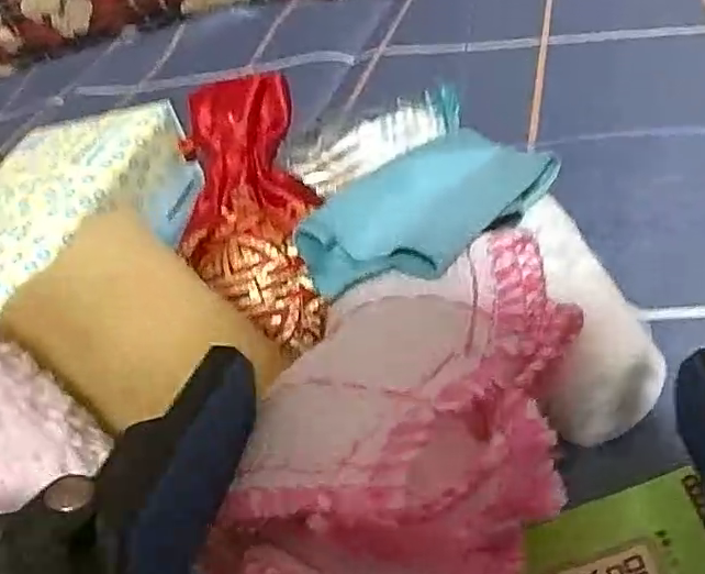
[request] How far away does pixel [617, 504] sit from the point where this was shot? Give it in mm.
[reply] About 120mm
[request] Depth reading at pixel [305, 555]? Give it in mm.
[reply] About 95mm
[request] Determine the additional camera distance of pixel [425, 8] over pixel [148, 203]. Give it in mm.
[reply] About 132mm
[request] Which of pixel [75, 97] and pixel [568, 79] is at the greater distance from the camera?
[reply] Pixel [75, 97]
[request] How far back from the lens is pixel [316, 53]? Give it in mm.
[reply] About 372mm
